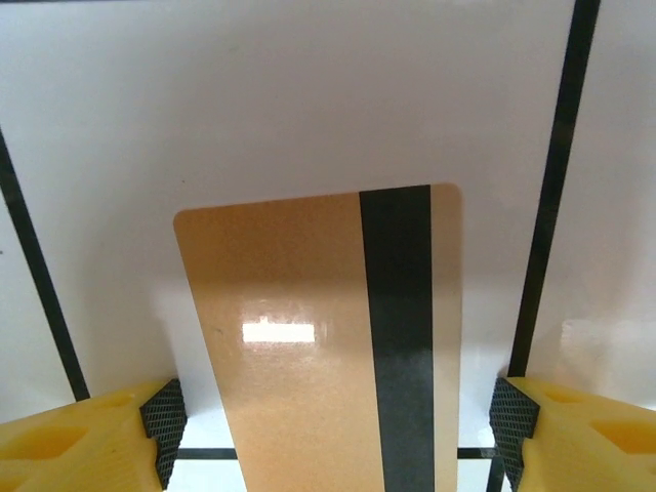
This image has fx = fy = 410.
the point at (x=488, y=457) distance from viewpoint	100mm
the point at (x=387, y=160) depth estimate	72mm
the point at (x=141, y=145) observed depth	71mm
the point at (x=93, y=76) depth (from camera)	67mm
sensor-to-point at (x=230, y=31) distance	64mm
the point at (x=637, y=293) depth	81mm
